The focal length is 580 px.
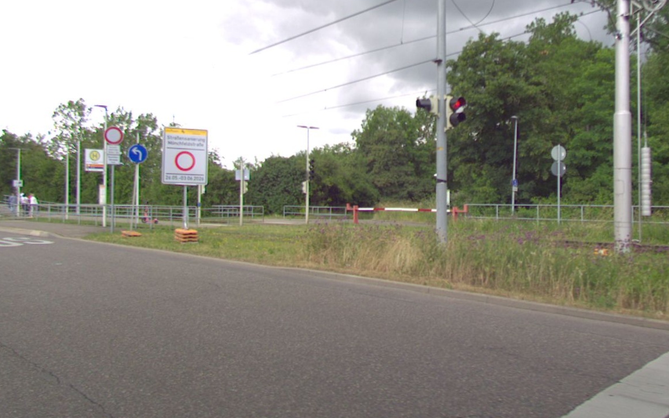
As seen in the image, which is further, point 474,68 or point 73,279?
point 474,68

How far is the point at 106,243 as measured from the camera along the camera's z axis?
57.3ft

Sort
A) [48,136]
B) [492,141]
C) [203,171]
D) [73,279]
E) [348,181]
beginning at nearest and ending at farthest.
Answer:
[73,279] < [203,171] < [492,141] < [348,181] < [48,136]

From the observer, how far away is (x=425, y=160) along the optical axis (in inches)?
2488

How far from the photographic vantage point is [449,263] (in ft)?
30.7

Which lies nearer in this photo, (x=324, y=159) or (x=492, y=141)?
(x=492, y=141)

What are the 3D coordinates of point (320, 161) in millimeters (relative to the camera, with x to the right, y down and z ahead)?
(-1098, -3898, 48673)

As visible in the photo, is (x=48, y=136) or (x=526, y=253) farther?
(x=48, y=136)

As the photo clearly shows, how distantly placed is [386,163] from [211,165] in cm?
4283

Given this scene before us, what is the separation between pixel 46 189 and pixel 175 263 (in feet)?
217

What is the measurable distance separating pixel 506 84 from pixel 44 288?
83.5 ft

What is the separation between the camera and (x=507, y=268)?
8424mm

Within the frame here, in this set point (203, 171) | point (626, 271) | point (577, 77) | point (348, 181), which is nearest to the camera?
point (626, 271)

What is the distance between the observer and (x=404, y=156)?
62.8m

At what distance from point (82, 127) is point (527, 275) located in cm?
7106

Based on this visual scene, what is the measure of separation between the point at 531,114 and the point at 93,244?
23.1 meters

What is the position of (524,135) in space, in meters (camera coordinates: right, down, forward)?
(10.73, -4.05, 31.69)

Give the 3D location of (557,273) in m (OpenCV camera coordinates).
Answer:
(3.08, 0.87, 7.77)

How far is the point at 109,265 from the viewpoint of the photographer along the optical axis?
40.0ft

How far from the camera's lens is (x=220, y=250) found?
14.5 metres

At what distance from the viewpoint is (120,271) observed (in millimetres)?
11495

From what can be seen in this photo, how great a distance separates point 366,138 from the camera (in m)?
65.9

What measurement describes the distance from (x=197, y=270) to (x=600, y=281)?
7133mm
